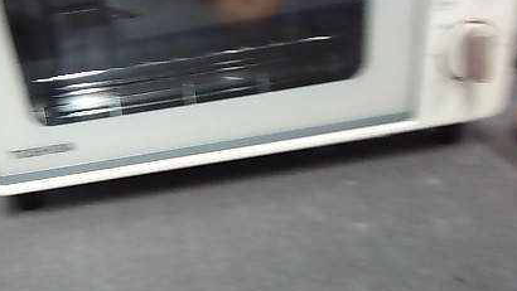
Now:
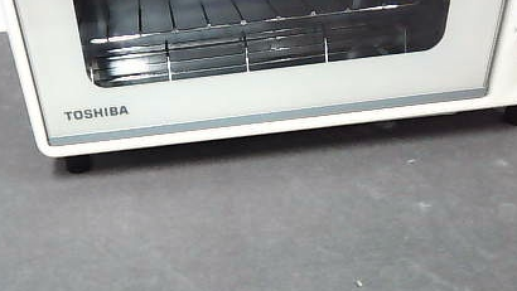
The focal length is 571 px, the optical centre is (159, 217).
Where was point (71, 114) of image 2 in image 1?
[19, 152]
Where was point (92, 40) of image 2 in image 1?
[36, 80]
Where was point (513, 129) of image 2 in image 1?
[442, 148]
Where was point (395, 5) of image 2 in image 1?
[323, 37]
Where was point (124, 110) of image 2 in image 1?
[72, 146]
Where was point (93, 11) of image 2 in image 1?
[37, 50]
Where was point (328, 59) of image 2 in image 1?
[265, 90]
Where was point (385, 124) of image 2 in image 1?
[322, 149]
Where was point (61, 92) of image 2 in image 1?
[8, 131]
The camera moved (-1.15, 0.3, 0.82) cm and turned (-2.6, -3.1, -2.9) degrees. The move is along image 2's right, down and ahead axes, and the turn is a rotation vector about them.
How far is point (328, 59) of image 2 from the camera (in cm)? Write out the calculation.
Same point in image 1: (265, 90)
Lens distortion: small
Corrected for the turn = (265, 90) rotated by (2.6, 3.1, 2.9) degrees = (306, 67)
Parallax in x = 306 − 328 = -22 px
Pixels from centre = 306 − 159 = 147 px
Depth = (focal length × move right − pixels from centre × move ahead) ÷ parallax = (571 × (-1.15) − 147 × 0.82) ÷ (-22) = (-656.65 − 120.54) ÷ (-22) = -777.19 ÷ (-22) = 35.3 cm
